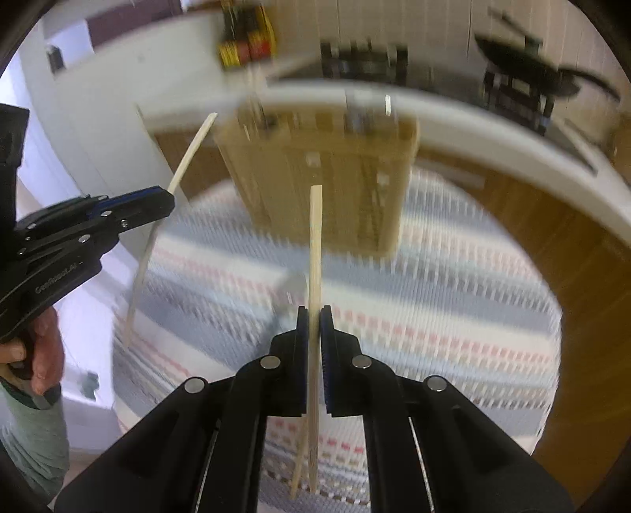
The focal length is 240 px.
**Question:** What's the distance from my viewpoint to the surface at 358,273? In metres, please. Tell me briefly.
**Answer:** 0.265m, roughly.

**Question:** What distance is there between the surface at 351,310 and the surface at 376,290? In metres, please. Tell me briefly.
**Answer:** About 0.035m apart.

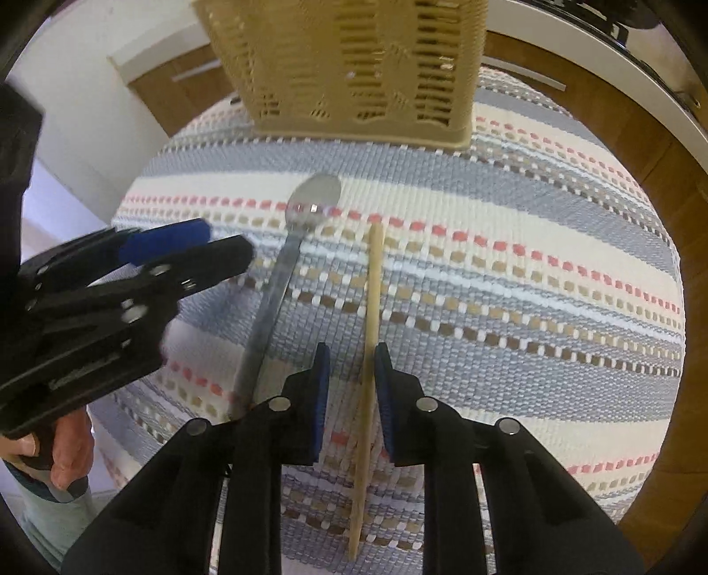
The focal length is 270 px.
**Question:** What's the distance from my viewpoint to the surface at 508,177? In metres, please. Tell me briefly.
**Answer:** 0.159m, roughly.

**Question:** What distance is there between the surface at 356,338 and the surface at 549,285? In metres, please. Tell me briefly.
**Answer:** About 0.119m apart.

